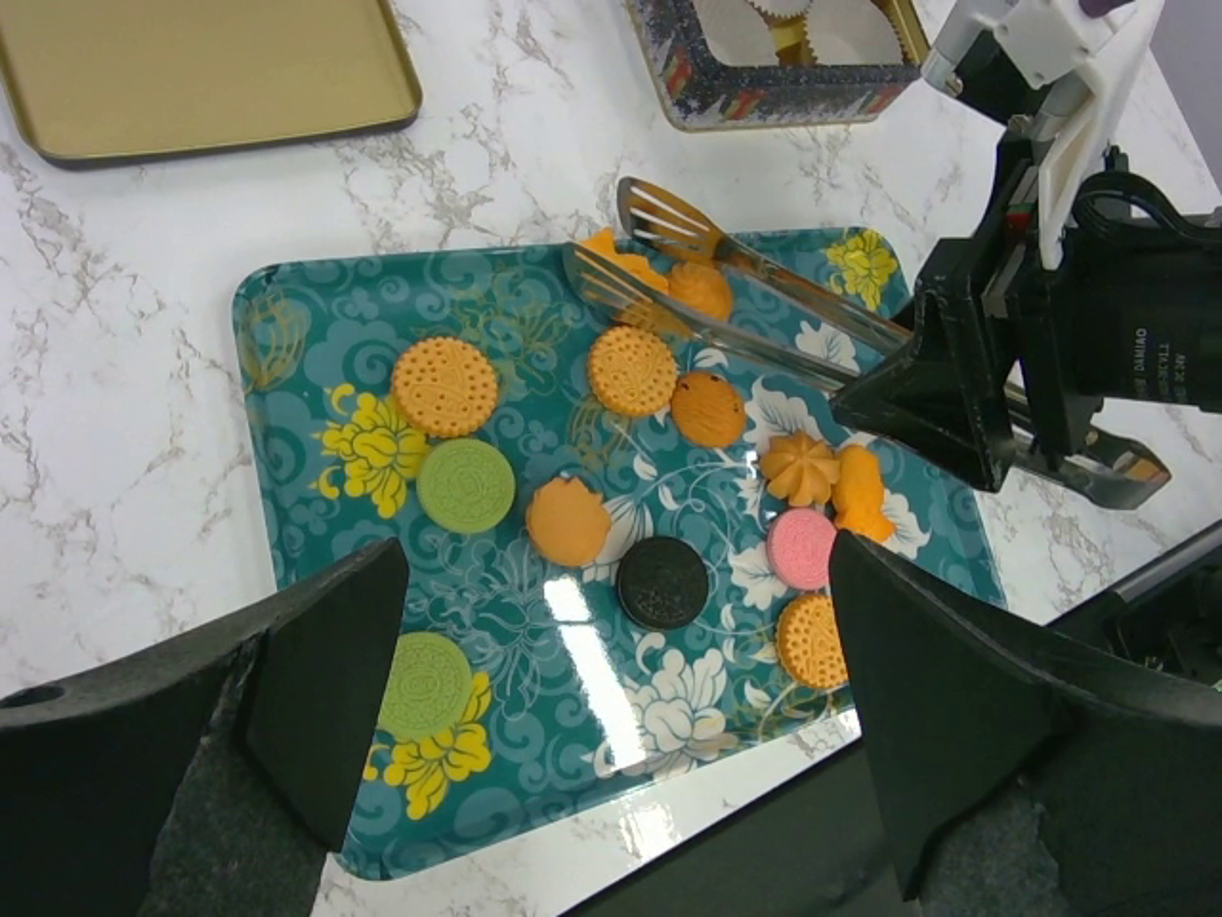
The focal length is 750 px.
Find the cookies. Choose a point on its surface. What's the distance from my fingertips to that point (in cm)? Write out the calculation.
Where the fingertips would meet: at (613, 555), depth ≈ 14.9 cm
Cookies: at (443, 383), depth ≈ 34.6 cm
Forward = object depth − fingertip depth = 34.6 − 14.9 = 19.7 cm
Right of the fingertips ≈ -8.0 cm
Down from the fingertips ≈ -5.5 cm
Straight-line distance = √(forward² + right² + down²) = √(19.7² + (-8.0)² + (-5.5)²) = 22.0 cm
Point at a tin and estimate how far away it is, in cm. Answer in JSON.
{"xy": [764, 90], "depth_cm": 42.9}
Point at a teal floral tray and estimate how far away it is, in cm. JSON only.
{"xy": [289, 344], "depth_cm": 33.7}
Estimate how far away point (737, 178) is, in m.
0.46
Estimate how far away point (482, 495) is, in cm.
34.3
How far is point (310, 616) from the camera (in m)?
0.10
